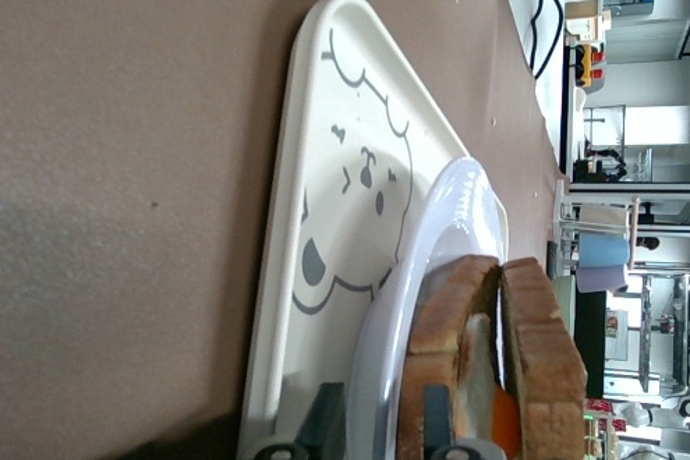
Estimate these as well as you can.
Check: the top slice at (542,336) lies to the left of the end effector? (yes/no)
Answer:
No.
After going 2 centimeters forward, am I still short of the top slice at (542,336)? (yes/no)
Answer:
Yes.
